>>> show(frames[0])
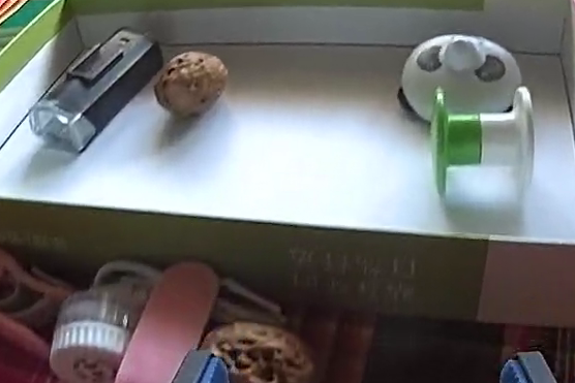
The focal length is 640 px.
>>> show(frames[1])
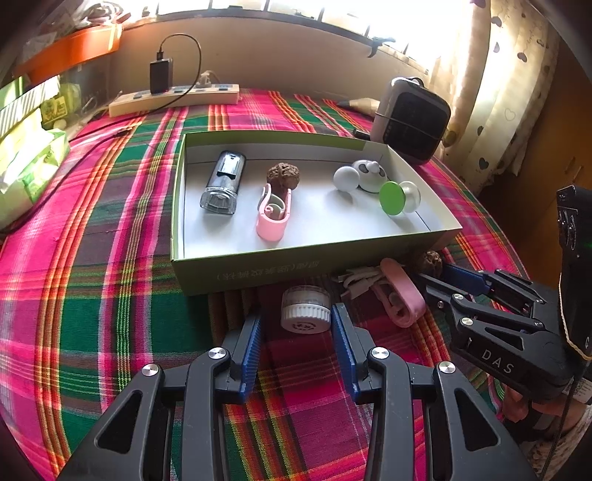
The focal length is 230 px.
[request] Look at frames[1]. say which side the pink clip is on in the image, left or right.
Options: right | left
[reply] right
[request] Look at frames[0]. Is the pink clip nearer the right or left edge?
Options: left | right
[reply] left
